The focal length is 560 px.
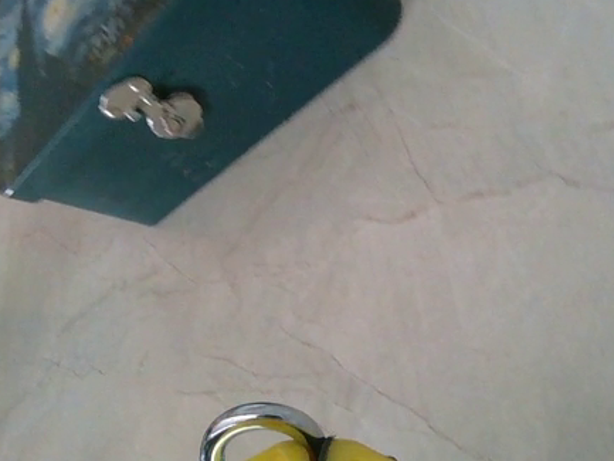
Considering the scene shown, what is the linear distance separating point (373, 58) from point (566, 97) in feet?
0.25

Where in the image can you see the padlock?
(261, 424)

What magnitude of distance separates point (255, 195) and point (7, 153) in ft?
0.35

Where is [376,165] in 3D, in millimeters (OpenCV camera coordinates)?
(25, -23, 203)

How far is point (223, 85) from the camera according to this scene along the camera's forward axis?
211 millimetres

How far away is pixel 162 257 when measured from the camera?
0.28m

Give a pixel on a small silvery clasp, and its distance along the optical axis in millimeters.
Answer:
(149, 108), 209 millimeters

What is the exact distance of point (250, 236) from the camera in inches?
9.42

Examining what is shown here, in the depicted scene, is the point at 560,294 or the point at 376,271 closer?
the point at 560,294

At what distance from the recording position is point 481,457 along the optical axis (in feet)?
0.51

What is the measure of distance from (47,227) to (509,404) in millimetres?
326

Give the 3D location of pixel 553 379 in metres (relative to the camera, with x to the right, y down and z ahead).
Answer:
(0.066, 0.040, 0.147)

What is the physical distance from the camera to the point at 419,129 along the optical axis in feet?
0.64

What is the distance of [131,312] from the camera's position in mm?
287

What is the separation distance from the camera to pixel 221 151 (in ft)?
0.81

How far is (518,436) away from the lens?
14.9 cm

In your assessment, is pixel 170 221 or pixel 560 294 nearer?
pixel 560 294

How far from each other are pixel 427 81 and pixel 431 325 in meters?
0.08
